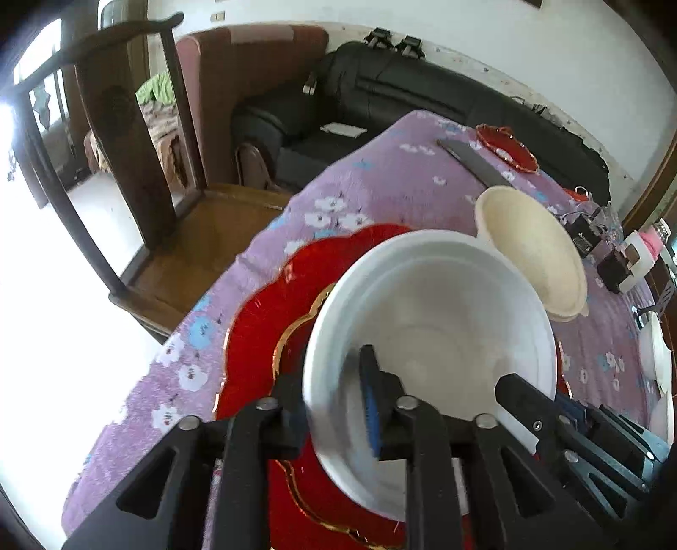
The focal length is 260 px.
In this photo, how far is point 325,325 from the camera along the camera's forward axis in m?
0.09

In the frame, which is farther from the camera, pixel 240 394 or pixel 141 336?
pixel 141 336

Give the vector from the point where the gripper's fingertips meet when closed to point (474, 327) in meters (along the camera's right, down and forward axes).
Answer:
(0.079, -0.010, 0.003)

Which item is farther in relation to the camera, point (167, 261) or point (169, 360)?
point (167, 261)

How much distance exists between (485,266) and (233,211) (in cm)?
61.1

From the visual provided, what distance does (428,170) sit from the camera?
0.29 metres

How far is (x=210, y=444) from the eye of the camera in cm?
6.1

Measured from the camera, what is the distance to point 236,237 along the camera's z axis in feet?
1.81

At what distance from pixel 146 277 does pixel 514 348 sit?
616 millimetres

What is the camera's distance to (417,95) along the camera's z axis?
40.51 inches

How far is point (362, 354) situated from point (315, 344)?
25 mm

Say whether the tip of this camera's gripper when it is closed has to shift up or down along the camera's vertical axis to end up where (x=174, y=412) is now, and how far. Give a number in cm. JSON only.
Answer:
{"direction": "down", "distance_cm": 3.5}

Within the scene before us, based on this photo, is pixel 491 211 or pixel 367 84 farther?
pixel 367 84

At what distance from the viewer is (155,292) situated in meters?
0.44

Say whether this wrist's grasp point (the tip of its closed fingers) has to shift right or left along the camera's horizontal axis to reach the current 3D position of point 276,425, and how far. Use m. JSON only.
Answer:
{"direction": "left", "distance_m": 0.019}

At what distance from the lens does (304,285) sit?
4.88 inches

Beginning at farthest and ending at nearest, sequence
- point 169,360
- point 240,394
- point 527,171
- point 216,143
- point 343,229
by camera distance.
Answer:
point 216,143 → point 527,171 → point 343,229 → point 169,360 → point 240,394

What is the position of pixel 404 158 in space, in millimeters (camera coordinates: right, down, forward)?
(85, -161, 296)

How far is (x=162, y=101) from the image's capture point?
1304mm

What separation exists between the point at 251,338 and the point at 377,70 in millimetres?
1482

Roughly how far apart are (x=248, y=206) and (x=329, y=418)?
24.74 inches

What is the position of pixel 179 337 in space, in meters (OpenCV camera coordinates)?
(-0.098, 0.033, 0.138)

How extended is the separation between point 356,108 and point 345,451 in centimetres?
146.3

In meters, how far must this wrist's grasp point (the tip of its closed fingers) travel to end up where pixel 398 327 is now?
0.03

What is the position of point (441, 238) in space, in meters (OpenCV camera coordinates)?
(0.048, -0.021, 0.113)

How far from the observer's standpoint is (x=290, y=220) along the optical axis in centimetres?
20.5

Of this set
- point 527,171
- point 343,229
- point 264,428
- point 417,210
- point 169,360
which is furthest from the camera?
point 527,171
